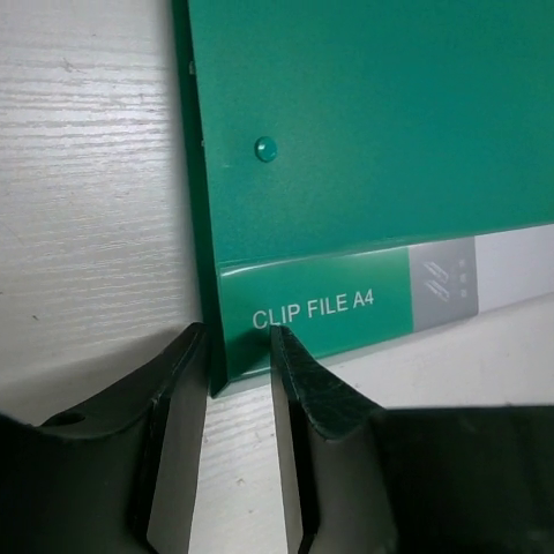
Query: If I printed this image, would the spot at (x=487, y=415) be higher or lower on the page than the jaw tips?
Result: lower
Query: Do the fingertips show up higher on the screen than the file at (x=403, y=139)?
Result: no
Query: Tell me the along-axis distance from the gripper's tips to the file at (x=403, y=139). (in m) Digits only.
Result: 0.073
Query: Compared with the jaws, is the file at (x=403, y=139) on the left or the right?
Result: right
